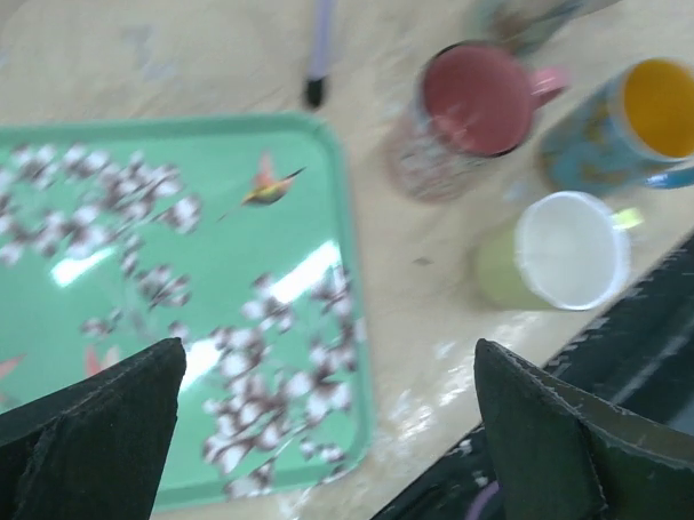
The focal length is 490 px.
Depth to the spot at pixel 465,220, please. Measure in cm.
44.9 cm
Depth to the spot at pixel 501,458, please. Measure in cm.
12.0 cm
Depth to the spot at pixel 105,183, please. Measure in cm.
40.7 cm
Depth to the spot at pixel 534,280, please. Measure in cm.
35.8 cm
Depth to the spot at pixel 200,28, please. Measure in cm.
44.3 cm
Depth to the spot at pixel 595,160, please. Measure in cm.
39.7 cm
